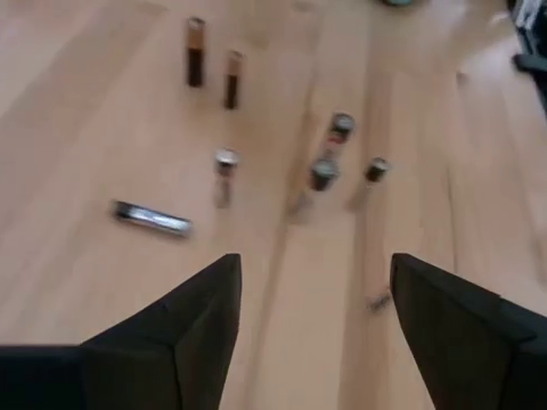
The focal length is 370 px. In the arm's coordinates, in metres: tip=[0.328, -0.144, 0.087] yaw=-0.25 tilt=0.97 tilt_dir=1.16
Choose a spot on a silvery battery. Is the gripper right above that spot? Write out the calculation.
Silvery battery: at (135, 214)
Where the gripper would land: (258, 352)
Gap right in the picture ≈ -0.074 m
Gap up in the picture ≈ 0.068 m
Picture right, in the arm's axes = (cos(yaw), sin(yaw)) = (cos(-0.25), sin(-0.25)) = (0.969, -0.247)
Picture up, in the arm's axes = (-sin(yaw), cos(yaw)) = (0.247, 0.969)
Move = gap right * picture right + gap up * picture up = -0.074 * (0.969, -0.247) + 0.068 * (0.247, 0.969) = (-0.055, 0.084) m
Goal = tip + move = (0.328, -0.144) + (-0.055, 0.084) = (0.273, -0.060) m
Length of the move = sqrt((-0.055)^2 + 0.084^2) = 0.100 m
Lined up (within 0.02 m)? 0.100 >= 0.02, so no
